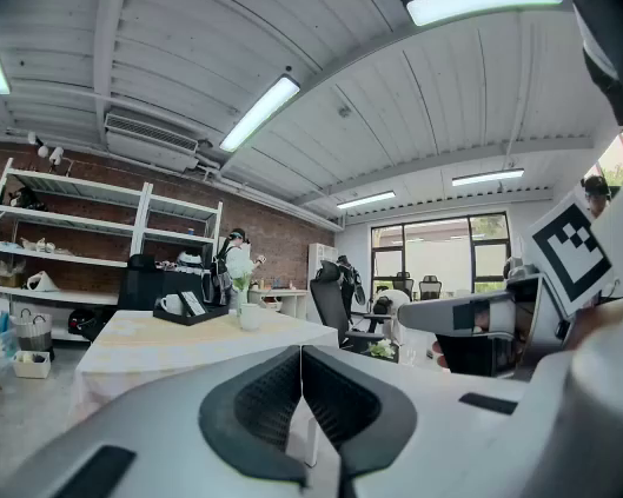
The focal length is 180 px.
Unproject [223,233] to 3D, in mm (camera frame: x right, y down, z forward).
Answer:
(-1536, -282, 2884)

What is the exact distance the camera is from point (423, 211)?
13.057 feet

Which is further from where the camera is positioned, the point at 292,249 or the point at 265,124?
the point at 292,249

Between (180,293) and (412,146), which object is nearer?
(180,293)

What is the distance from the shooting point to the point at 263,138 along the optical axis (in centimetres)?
222.5

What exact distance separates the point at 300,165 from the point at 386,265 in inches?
133.80

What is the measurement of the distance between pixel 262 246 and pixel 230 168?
1.605 meters

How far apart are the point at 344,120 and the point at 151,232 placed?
2.642 meters

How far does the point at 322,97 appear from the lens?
1.605 metres

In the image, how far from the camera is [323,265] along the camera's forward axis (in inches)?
53.70

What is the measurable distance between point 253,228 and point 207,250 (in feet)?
3.783

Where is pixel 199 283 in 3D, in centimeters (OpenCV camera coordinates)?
(-128.9, 38.6, 180.0)

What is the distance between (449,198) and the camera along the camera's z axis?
11.821 feet

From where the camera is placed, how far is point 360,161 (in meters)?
2.727

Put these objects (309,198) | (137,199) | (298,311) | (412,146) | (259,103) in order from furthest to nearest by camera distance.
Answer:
(309,198)
(298,311)
(412,146)
(137,199)
(259,103)

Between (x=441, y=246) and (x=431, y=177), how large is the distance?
1923 mm

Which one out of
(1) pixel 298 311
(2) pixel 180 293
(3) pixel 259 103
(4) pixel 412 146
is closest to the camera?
(2) pixel 180 293

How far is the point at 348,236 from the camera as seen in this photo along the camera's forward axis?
17.291ft

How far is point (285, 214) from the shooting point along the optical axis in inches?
161.66

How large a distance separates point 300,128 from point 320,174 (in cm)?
115.2

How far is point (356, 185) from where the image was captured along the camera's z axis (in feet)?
10.356

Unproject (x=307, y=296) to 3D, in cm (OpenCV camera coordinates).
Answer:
(-7.7, 110.9, 407.2)

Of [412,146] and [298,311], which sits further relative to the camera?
[298,311]
